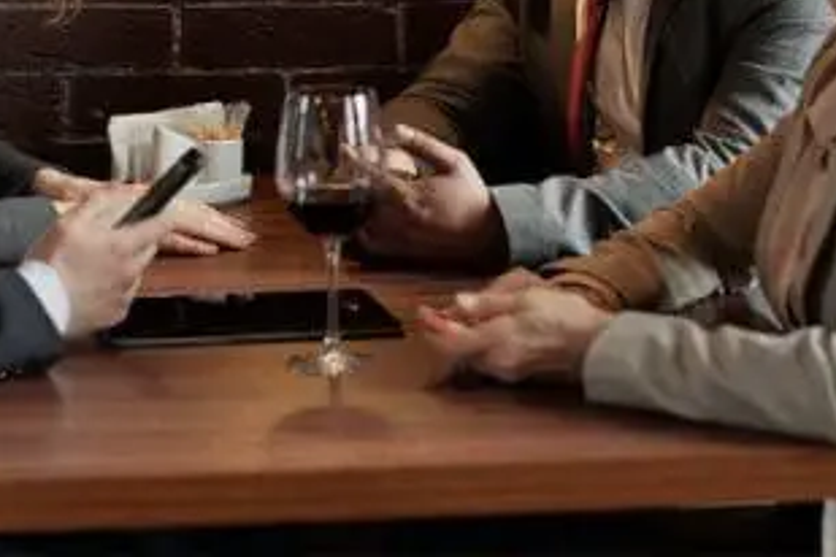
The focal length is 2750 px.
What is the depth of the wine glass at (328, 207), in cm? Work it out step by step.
Opposite edges: (328, 85), (328, 378)
Actual span: about 24.7 cm
Span in pixels = 378 - 85 = 293 px
Depth = focal length * actual span / span in pixels = 2750 * 24.7 / 293 = 231.8 cm
